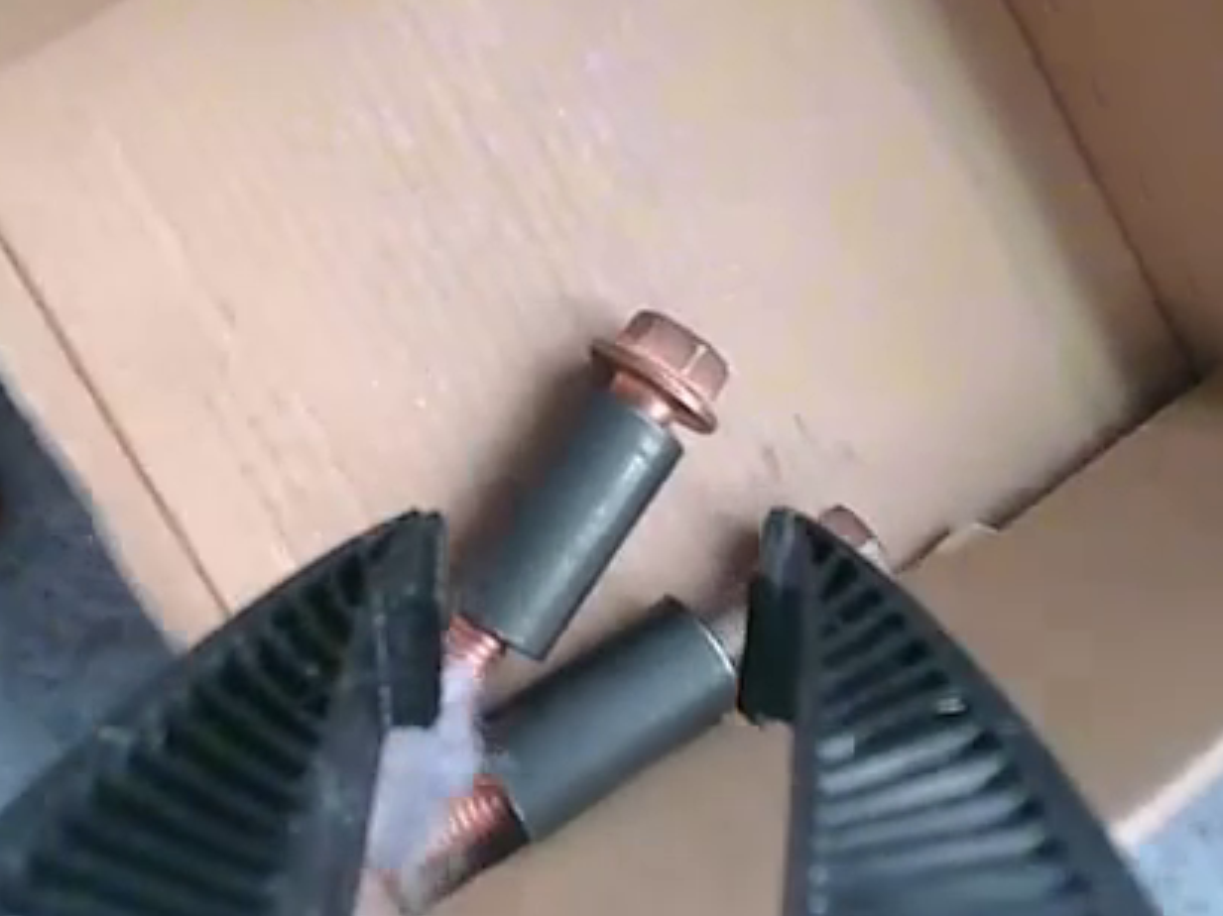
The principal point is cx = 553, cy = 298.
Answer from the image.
[request] In the camera's frame, with x right, y down, z forward, what is the (x, y, z) position of the copper bolt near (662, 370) in cm?
[reply] (1.5, 1.0, 18.2)
